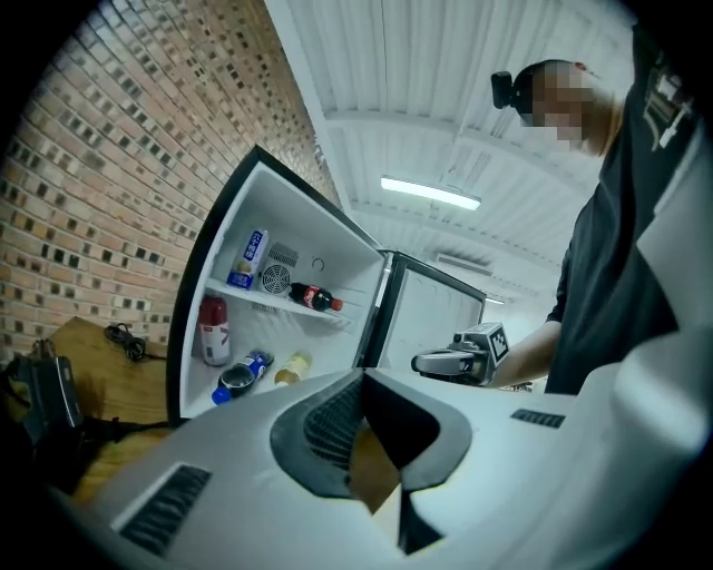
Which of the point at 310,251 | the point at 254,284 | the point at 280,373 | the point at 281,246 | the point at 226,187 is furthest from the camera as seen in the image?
the point at 310,251

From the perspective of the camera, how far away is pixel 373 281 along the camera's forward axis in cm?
48.4

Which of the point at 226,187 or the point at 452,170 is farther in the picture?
the point at 452,170

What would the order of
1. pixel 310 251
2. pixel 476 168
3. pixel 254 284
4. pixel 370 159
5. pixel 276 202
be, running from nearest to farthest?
pixel 276 202 → pixel 254 284 → pixel 310 251 → pixel 476 168 → pixel 370 159

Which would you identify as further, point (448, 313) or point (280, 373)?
point (448, 313)

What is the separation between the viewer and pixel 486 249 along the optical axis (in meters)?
2.94

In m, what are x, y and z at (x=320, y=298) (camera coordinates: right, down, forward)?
(-0.099, 0.038, 0.419)

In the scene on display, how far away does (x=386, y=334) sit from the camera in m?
0.45

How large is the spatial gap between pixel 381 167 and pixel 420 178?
575mm

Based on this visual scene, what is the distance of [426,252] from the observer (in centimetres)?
392.8

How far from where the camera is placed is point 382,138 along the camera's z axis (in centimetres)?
160.9

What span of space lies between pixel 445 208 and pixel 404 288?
277.6cm

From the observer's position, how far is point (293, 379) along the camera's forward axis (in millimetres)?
345

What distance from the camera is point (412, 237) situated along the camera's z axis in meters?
3.52

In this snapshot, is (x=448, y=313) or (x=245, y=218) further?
(x=448, y=313)

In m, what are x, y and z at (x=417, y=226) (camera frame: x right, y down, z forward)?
(1.119, -1.116, 3.062)

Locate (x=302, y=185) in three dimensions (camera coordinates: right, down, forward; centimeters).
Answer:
(-10.3, -17.9, 27.0)

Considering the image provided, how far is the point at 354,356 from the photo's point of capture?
45.2 cm

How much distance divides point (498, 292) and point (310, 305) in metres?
5.28

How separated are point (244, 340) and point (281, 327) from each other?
11.9cm

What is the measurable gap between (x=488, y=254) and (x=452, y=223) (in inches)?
44.82

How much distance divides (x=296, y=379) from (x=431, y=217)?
10.990ft

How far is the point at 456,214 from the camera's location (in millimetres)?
2559
